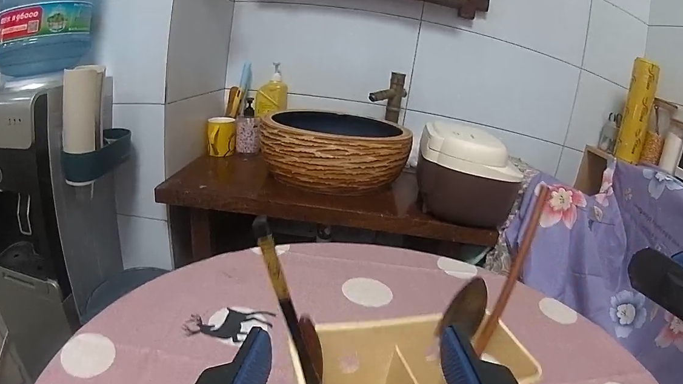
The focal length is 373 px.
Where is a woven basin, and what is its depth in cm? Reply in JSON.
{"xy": [334, 154], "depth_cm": 76.2}
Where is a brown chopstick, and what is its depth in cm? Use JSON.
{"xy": [513, 277], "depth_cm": 23.8}
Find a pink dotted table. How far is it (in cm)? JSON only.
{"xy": [131, 376], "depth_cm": 31.2}
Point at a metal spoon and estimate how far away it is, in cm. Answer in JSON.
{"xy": [464, 306], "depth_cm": 22.8}
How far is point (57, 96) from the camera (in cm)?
51.0
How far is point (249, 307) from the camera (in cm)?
45.2
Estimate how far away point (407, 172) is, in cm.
107.6
